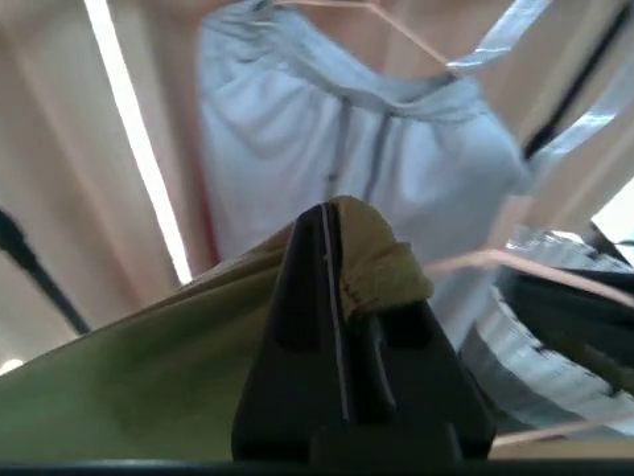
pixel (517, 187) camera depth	42.2 centimeters
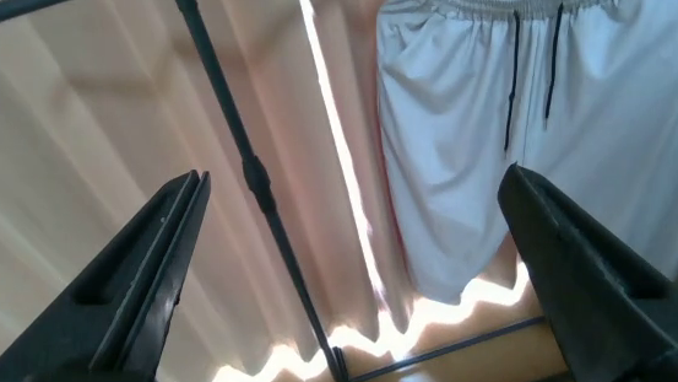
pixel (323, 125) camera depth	75.4 centimeters
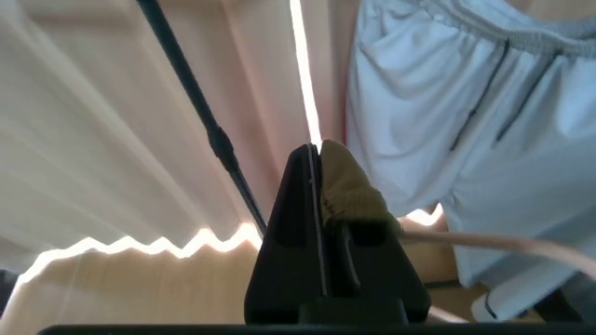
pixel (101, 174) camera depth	85.0 centimeters
